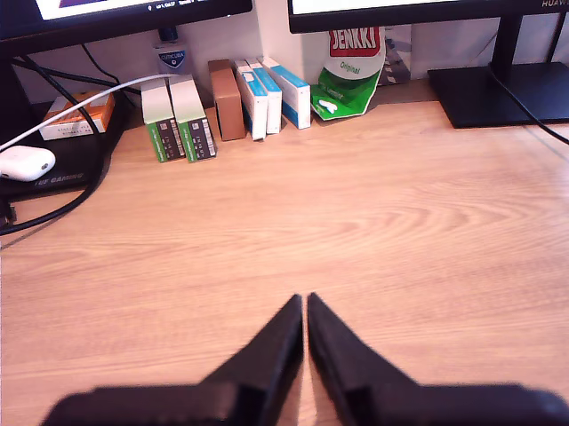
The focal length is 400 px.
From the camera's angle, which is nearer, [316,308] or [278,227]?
[316,308]

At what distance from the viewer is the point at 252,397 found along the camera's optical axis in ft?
0.210

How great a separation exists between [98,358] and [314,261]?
0.524 ft

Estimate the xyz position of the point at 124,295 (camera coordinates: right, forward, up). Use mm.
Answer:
(-126, 299, -55)

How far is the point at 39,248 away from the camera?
352 mm

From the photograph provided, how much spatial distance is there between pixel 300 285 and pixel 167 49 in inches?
16.36

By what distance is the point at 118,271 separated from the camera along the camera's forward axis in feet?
1.052

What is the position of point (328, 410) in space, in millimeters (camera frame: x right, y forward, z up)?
(8, 93, -44)

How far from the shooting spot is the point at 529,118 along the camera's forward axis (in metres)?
0.453

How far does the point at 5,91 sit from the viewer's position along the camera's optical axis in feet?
1.549

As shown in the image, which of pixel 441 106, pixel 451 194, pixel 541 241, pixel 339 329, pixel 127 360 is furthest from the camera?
pixel 441 106

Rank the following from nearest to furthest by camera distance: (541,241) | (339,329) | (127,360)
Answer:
(339,329) → (127,360) → (541,241)

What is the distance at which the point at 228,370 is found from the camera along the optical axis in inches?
3.35

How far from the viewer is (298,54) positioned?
57.4 cm

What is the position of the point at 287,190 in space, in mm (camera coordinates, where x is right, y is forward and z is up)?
(-7, 392, 30)

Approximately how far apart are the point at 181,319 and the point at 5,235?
8.65 inches

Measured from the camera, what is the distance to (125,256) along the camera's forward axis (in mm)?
333

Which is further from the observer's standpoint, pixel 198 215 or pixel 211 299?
pixel 198 215

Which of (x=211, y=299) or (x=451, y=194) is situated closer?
(x=211, y=299)

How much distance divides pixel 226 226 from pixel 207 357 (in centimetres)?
13.1

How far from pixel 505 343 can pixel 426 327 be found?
4.5cm

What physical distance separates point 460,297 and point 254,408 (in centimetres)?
23.6

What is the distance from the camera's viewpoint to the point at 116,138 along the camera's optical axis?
1.686ft
